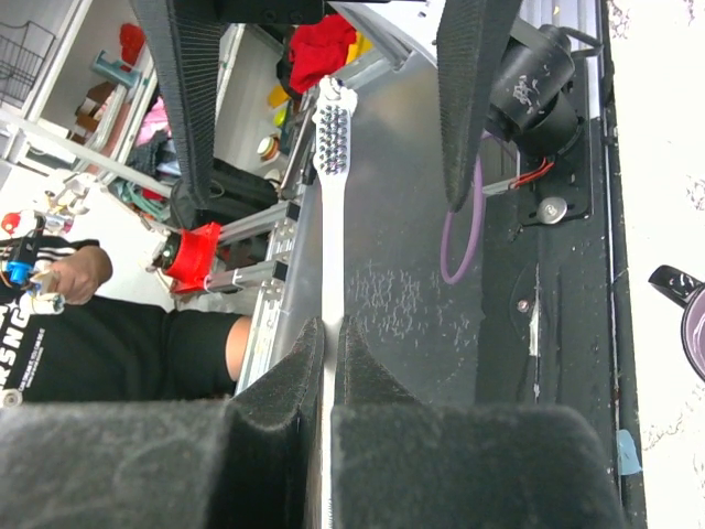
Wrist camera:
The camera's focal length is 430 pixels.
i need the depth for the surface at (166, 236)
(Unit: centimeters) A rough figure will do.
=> 97 cm
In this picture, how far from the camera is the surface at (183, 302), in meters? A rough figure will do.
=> 1.10 m
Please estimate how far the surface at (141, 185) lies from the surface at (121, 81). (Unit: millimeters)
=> 526 mm
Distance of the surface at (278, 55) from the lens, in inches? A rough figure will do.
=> 114 in
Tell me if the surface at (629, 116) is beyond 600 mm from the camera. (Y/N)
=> N
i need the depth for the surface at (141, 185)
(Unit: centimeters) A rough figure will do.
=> 184 cm
